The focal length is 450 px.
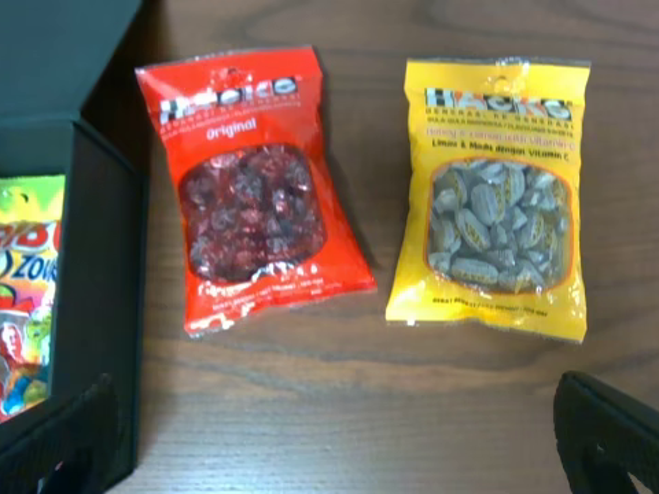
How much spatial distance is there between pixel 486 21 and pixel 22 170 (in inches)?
12.52

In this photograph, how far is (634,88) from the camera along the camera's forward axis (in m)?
0.298

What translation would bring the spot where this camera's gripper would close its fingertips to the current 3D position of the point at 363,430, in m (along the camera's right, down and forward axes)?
(0.020, 0.071, 0.161)

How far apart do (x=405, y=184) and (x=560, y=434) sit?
0.691 feet

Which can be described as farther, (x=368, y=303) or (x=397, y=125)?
(x=397, y=125)

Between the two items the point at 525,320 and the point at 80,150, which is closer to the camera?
the point at 80,150

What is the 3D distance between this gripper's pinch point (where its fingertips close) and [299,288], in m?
0.157

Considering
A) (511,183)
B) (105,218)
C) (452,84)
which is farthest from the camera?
(452,84)

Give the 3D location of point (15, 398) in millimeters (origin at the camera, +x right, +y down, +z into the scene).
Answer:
(-167, 81, 234)

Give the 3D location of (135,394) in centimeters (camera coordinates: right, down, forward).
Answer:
(-11.3, 8.6, 25.9)

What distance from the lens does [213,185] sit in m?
0.260

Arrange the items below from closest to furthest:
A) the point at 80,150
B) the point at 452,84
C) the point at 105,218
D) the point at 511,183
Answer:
the point at 80,150 → the point at 105,218 → the point at 511,183 → the point at 452,84

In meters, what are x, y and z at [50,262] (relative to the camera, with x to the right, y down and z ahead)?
(-0.162, 0.009, 0.256)

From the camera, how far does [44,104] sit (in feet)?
0.712

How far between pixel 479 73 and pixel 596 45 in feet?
0.309

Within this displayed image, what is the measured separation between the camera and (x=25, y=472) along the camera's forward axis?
0.070 metres

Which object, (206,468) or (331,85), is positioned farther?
(331,85)

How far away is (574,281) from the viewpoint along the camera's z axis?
248mm

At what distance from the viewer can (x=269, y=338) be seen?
26.9cm

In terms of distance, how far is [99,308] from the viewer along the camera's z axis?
8.84 inches

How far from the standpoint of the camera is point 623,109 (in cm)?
29.5

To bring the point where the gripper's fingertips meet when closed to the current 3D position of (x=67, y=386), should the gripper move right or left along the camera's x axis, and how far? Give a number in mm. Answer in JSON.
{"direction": "left", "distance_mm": 116}

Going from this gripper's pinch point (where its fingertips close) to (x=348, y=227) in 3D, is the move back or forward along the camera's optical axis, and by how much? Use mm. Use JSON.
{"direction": "forward", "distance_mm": 162}

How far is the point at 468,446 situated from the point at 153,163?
26.2 cm

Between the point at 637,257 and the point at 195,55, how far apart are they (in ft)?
1.051

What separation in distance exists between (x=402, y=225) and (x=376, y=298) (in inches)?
1.93

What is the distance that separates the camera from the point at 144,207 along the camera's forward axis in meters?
0.284
